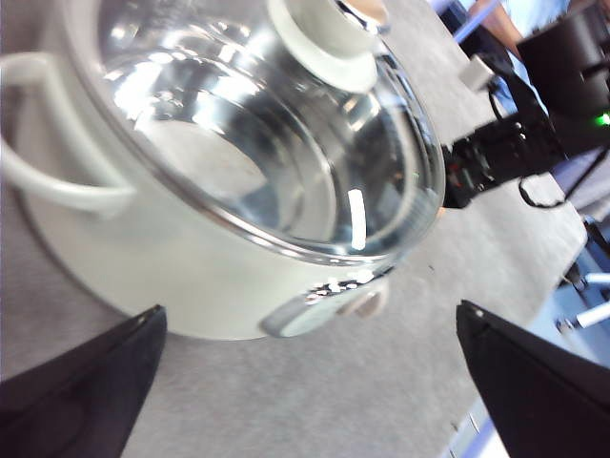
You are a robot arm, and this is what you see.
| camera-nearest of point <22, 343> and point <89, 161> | point <89, 161> |
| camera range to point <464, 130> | 28 inches |
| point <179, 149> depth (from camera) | 14 inches |
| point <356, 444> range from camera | 13 inches |
